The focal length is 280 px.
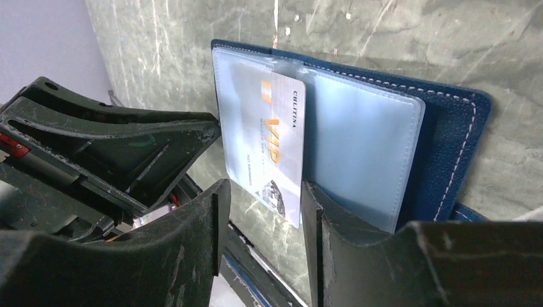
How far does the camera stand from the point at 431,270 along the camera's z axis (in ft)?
0.101

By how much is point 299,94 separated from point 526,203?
0.088 metres

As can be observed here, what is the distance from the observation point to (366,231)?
7.8cm

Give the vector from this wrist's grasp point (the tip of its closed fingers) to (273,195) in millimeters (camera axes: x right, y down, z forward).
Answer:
(4, 8, 22)

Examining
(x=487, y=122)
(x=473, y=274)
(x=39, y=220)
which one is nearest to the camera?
(x=473, y=274)

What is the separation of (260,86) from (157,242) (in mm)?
98

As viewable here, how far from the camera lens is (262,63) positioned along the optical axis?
0.138m

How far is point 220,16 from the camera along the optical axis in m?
0.175

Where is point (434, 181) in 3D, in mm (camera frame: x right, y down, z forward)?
(58, 11, 101)

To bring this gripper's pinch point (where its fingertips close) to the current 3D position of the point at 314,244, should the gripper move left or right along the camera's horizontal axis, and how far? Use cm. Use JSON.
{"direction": "right", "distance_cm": 1.9}

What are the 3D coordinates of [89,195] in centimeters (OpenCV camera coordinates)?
(-12.2, 2.8, 18.0)

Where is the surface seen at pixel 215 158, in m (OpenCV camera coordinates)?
(-0.058, 0.006, 0.263)

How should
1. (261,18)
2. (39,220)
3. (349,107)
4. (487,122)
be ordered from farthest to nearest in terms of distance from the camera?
(39,220) > (261,18) > (349,107) > (487,122)

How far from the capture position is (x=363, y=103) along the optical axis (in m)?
0.106

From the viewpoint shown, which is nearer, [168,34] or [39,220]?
[39,220]

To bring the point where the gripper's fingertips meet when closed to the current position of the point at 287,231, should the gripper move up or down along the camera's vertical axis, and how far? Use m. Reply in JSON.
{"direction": "down", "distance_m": 0.040}

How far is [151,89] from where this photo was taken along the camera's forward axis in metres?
0.348

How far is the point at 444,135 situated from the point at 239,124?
11.5 cm

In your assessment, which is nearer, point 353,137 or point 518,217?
point 518,217

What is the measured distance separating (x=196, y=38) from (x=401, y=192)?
181 mm

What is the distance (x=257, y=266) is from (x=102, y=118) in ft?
0.622

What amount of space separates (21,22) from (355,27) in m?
0.581

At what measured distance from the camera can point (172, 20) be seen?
0.232m

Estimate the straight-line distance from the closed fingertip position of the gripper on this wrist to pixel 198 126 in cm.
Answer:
8.3

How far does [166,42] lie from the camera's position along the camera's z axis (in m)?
0.259

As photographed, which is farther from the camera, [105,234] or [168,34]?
[168,34]

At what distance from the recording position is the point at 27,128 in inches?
5.91
